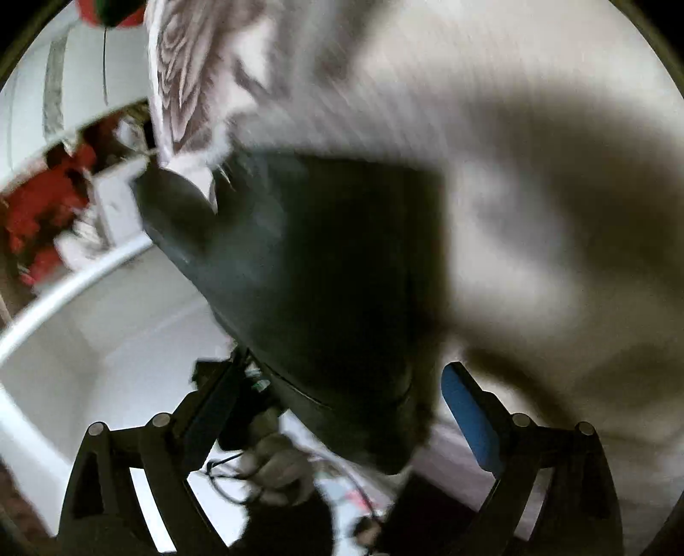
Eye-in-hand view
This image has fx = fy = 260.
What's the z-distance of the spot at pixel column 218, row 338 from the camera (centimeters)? 225.9 centimeters
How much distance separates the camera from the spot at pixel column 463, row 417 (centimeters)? 9.1 centimeters
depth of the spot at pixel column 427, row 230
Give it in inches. 4.0 inches
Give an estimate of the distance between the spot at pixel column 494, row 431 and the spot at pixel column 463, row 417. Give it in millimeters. 27 millimeters
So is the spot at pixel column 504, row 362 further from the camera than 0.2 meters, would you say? no
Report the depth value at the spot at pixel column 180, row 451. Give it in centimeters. 6.1 centimeters
